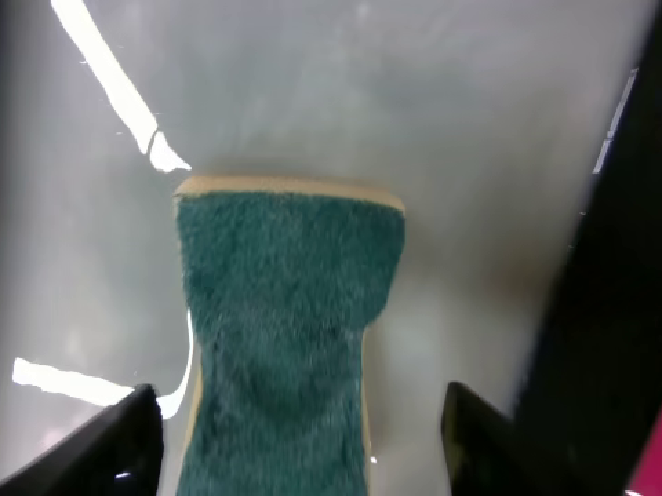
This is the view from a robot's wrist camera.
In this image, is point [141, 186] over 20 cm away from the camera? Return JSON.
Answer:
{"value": false}
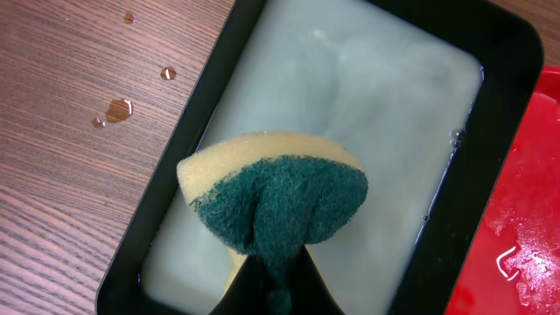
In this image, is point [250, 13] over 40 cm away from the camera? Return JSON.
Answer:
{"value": false}
